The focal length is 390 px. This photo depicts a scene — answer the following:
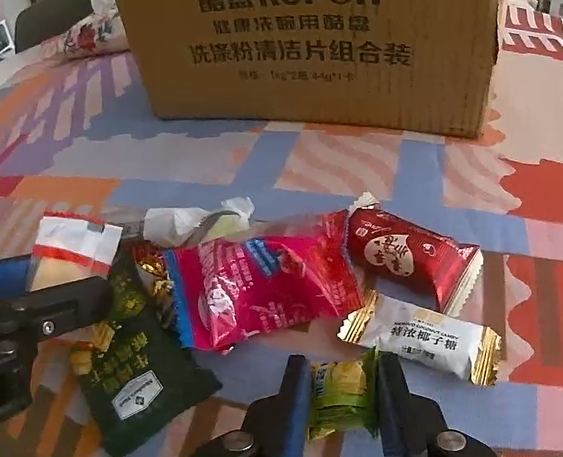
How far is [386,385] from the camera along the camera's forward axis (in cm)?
9.3

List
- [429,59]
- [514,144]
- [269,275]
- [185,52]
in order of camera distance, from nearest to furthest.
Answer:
1. [269,275]
2. [429,59]
3. [514,144]
4. [185,52]

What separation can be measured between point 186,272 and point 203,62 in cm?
14.9

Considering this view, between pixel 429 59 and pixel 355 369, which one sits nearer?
pixel 355 369

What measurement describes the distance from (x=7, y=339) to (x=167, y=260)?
3.10 inches

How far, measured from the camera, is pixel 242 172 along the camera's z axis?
0.732 feet

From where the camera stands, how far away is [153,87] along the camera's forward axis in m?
0.262

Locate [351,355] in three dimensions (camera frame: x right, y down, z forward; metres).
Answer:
(0.025, 0.046, 0.137)

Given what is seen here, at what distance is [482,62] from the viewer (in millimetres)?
171

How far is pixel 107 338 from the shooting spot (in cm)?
14.8

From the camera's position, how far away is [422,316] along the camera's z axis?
13.1cm

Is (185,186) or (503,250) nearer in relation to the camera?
(503,250)

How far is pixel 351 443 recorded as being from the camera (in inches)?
4.52

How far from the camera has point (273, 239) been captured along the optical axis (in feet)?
0.444

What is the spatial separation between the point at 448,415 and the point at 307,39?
0.634 feet

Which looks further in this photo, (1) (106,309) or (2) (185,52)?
(2) (185,52)

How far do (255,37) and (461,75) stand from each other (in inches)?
4.57

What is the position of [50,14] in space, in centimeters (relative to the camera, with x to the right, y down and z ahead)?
(-65.9, -59.4, 83.7)

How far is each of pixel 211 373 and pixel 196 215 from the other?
0.255 ft

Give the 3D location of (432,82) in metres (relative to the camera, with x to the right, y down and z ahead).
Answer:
(0.079, -0.081, 0.193)

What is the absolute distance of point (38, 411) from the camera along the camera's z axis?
141 millimetres

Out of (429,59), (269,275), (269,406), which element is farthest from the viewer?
(429,59)

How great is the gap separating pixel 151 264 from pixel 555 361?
0.167m
